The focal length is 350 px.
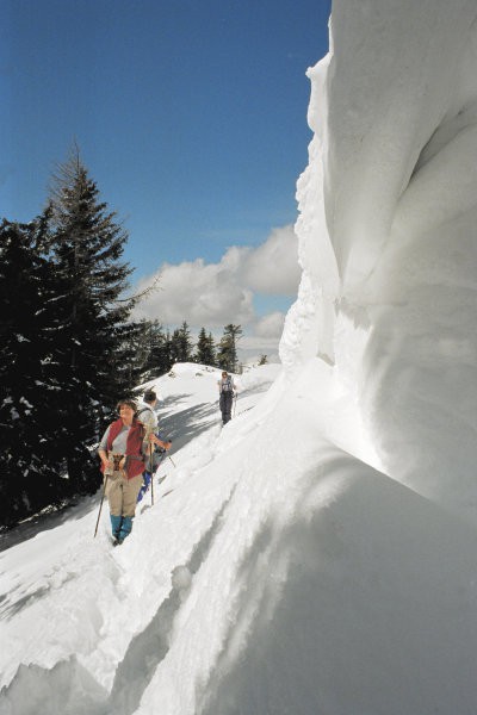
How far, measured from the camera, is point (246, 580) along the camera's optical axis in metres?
2.45

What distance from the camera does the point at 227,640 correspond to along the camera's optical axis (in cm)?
210

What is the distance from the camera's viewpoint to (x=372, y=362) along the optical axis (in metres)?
3.86

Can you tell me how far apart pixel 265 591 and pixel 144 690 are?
0.98 m

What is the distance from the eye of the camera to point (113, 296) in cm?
1552

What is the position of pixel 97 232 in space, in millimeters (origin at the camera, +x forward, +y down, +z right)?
(15570, -5519, -6258)

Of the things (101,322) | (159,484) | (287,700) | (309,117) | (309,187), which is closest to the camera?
(287,700)

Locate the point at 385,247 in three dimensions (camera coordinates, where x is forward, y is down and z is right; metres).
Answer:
(3.37, -1.06, 1.41)

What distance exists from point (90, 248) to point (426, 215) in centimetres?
1552

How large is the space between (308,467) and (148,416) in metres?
3.88

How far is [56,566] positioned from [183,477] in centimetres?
291

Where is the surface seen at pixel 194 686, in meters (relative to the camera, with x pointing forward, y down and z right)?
(1.95, 1.82, -0.24)

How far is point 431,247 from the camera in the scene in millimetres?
3049

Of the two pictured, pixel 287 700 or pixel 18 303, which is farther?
pixel 18 303

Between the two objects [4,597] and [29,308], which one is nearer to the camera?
[4,597]

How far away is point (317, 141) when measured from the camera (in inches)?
190

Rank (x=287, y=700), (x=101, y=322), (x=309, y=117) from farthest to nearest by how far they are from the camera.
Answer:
1. (x=101, y=322)
2. (x=309, y=117)
3. (x=287, y=700)

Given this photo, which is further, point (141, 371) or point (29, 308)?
point (141, 371)

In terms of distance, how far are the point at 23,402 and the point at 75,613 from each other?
9150 mm

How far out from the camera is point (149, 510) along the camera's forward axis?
223 inches

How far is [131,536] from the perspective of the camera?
4.66 m

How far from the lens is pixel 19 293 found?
1052 centimetres

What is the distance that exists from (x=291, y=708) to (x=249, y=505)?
1.57 metres
